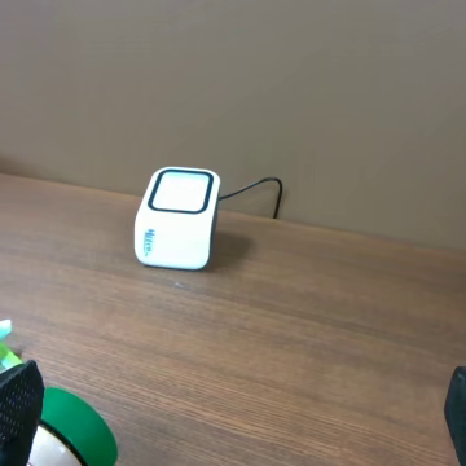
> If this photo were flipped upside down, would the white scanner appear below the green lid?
yes
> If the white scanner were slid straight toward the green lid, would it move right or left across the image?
left
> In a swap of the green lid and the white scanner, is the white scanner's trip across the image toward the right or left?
left
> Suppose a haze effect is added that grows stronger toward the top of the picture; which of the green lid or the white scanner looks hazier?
the white scanner
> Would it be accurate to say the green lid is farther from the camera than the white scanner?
no
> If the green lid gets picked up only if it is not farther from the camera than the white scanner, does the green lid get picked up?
yes
